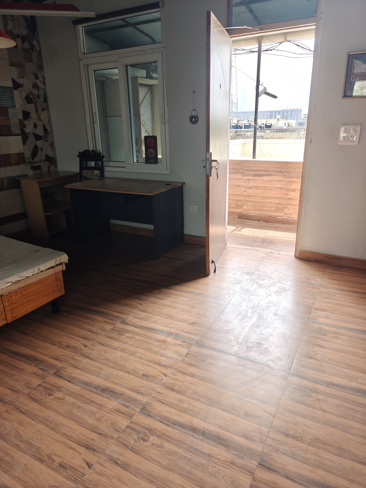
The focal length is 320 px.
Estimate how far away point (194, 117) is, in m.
3.450
